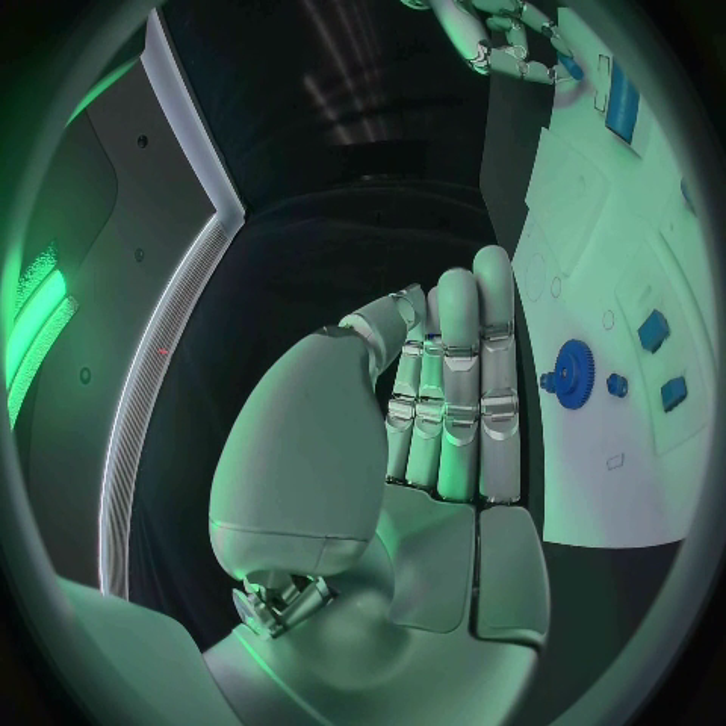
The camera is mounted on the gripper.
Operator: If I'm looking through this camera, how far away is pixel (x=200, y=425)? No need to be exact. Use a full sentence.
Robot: Pixel (x=200, y=425) has a depth from the camera of 0.67 metres.
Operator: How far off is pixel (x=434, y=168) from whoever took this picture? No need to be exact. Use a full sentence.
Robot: Judging by eye, pixel (x=434, y=168) is 0.98 metres from the camera.
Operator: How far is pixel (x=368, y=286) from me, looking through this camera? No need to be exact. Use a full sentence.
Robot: The z-distance from the camera to pixel (x=368, y=286) is 0.67 metres.
